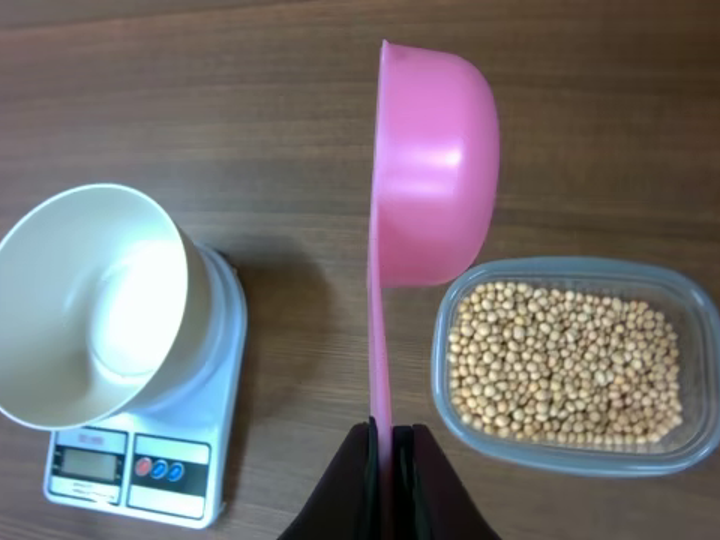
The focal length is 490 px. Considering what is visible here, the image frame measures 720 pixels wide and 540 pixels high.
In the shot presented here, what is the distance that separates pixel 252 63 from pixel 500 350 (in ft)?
1.222

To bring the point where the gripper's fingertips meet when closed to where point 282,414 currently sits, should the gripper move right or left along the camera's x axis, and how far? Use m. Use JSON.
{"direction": "left", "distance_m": 0.065}

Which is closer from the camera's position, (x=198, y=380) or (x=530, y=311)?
(x=530, y=311)

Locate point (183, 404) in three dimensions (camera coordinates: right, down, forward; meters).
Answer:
(-0.133, 0.102, 0.379)

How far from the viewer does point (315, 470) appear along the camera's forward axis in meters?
0.363

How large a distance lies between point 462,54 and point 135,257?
12.88 inches

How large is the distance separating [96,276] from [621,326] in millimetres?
396

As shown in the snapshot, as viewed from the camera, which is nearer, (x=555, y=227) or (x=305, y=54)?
(x=555, y=227)

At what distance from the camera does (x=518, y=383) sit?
285 mm

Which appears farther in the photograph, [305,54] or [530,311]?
[305,54]

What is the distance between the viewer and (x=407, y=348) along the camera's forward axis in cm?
36.9

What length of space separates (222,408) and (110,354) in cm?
10.4

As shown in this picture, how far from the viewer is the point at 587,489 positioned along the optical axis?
311 mm

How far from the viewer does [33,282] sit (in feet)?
1.244

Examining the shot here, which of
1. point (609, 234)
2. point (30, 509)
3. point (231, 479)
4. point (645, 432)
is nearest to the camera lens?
point (645, 432)

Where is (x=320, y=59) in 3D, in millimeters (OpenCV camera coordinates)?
(-37, -201, 466)

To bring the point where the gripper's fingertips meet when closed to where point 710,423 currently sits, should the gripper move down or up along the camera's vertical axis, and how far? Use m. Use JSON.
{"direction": "down", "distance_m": 0.047}

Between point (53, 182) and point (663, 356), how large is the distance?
0.567 meters

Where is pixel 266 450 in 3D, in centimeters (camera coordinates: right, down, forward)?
(-7.1, 13.9, 37.8)

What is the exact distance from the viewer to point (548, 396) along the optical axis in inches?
11.19

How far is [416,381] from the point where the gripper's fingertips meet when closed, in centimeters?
27.3

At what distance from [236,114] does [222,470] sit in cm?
31.7

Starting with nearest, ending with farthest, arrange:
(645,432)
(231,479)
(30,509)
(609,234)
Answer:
1. (645,432)
2. (609,234)
3. (231,479)
4. (30,509)

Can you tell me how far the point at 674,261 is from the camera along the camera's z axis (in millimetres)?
333

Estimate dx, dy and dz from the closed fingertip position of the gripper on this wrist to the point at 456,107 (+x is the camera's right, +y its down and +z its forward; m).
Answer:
(0.018, -0.075, 0.023)

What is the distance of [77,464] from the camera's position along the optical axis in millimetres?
397

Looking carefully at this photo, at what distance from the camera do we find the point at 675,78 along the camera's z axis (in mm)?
368
